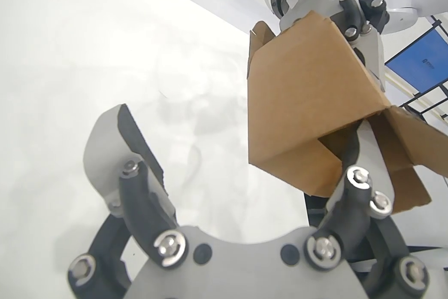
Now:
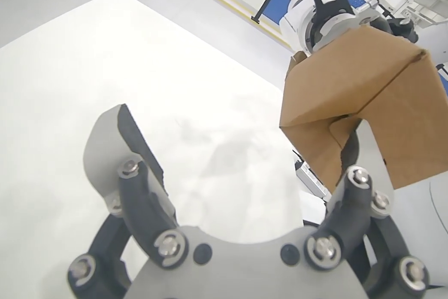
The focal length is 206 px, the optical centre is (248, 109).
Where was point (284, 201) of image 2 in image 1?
hidden
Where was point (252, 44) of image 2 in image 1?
[242, 3]
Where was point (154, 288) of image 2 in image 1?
on the gripper
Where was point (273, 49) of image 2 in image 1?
[264, 9]
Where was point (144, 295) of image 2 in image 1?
on the gripper
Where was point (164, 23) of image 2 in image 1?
out of view
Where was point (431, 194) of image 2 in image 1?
hidden
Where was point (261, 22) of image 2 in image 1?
out of view
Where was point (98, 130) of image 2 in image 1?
on the gripper
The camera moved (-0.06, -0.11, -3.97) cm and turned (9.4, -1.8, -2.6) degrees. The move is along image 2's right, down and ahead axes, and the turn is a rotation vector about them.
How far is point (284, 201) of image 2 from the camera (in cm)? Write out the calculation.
Same point in image 1: hidden, so can't triangulate
Estimated depth: about 42.5 cm
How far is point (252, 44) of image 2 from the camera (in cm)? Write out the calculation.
Same point in image 1: (242, 3)
Lens distortion: small
Corrected for the turn = (242, 3) rotated by (-9.4, 1.8, 2.6) degrees = (252, 43)
Disparity in y = 43 - 44 = -1 px, too small to triangulate
Estimated depth: about 246.5 cm
